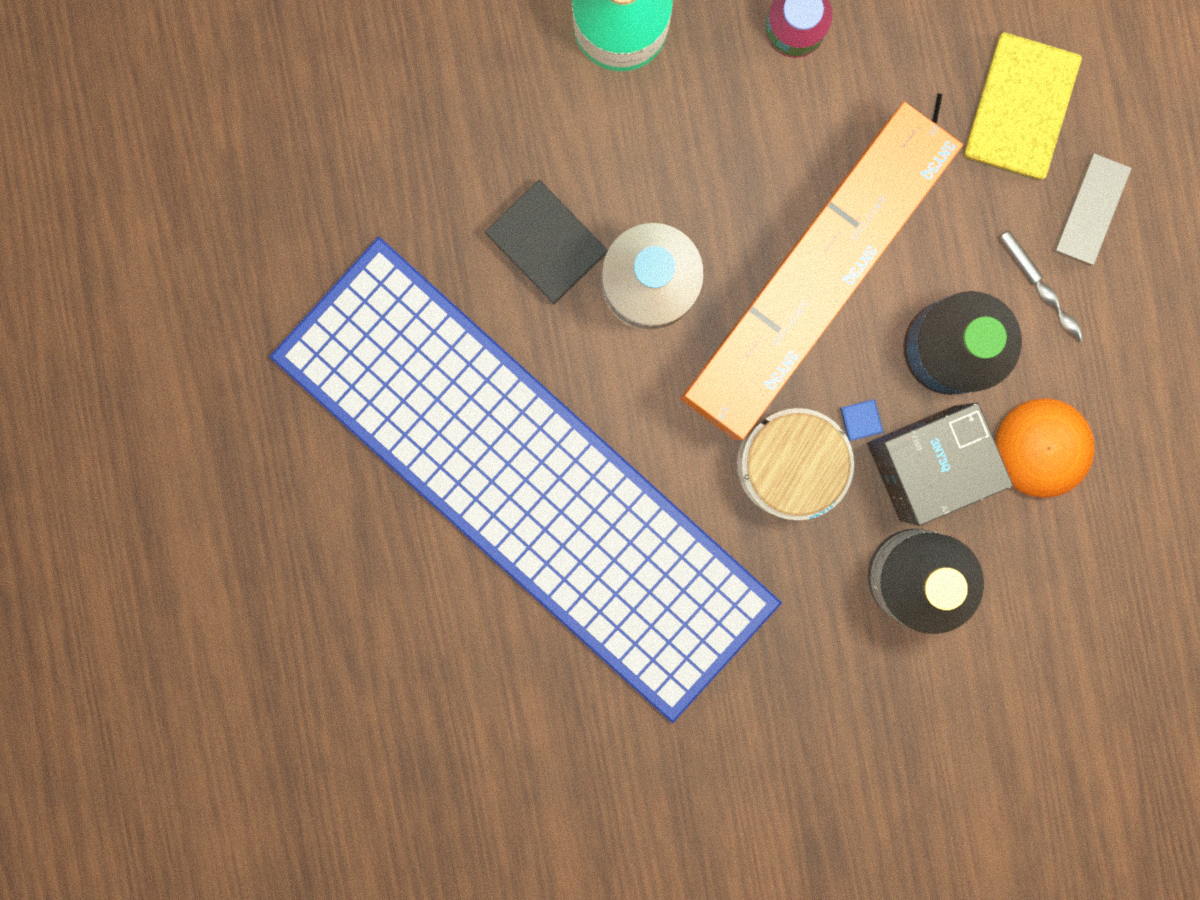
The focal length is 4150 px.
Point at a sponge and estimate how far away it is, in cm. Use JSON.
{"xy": [1022, 106], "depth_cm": 328.0}
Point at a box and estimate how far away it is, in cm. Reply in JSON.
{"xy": [546, 241], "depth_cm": 326.5}
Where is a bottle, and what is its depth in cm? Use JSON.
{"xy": [926, 580], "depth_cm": 301.8}
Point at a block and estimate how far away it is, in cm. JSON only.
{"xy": [861, 420], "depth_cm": 328.2}
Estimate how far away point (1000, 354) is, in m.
3.084
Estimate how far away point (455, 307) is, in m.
3.296
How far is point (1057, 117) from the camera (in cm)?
328.0
